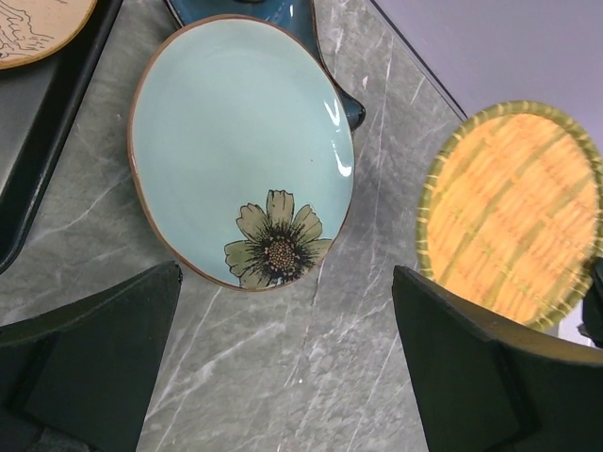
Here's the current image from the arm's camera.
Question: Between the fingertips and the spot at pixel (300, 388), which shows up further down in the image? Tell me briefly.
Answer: The spot at pixel (300, 388) is further down in the image.

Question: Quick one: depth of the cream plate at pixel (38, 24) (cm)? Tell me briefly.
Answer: Somewhere near 20.8 cm.

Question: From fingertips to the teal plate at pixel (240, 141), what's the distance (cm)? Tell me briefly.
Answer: The teal plate at pixel (240, 141) is 15.5 cm away.

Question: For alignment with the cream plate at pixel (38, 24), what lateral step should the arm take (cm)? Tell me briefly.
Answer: Probably 14.6 cm left.

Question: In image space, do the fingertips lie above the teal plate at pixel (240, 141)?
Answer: No.

